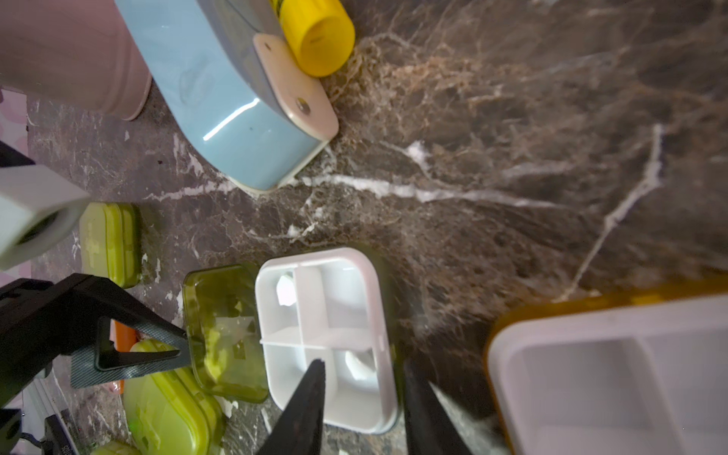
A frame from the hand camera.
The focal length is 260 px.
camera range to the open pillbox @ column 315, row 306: 4.3 inches
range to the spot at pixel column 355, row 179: 4.4 inches
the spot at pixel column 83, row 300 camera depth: 5.9 inches
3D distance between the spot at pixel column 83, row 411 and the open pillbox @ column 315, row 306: 17.8 inches
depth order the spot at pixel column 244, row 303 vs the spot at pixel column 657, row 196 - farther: the spot at pixel column 244, row 303
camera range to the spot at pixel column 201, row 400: 6.6 inches
